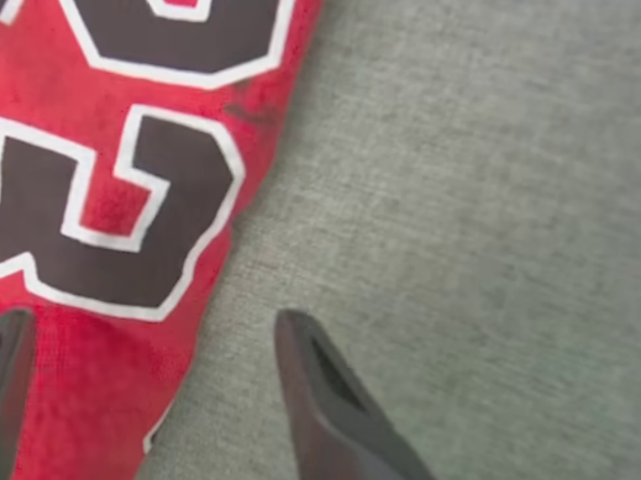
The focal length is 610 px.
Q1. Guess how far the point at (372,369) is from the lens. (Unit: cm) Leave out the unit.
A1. 13.7

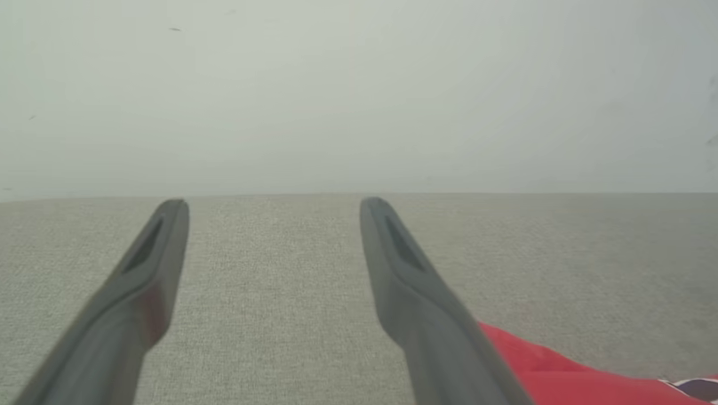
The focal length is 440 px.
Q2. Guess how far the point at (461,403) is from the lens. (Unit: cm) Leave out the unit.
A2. 6.4

